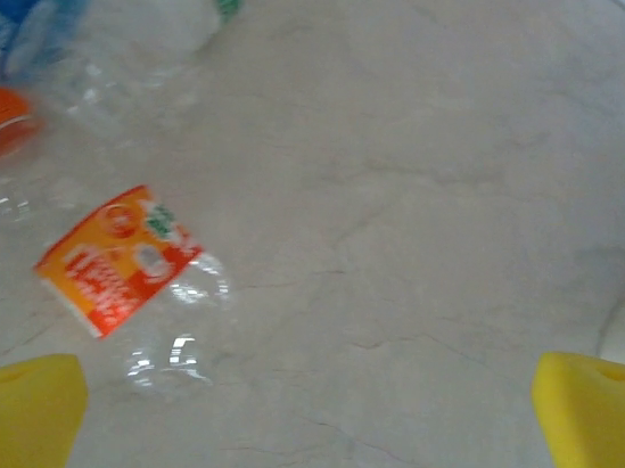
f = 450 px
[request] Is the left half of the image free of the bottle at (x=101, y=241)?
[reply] no
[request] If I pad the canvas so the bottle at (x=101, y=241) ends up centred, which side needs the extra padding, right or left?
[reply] left
